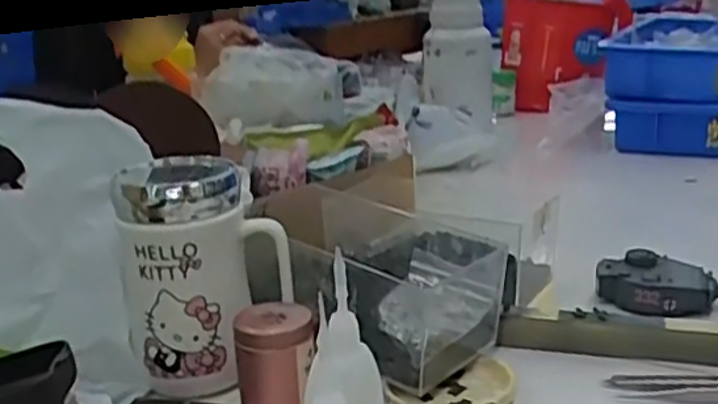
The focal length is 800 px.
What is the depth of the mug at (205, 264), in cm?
50.6
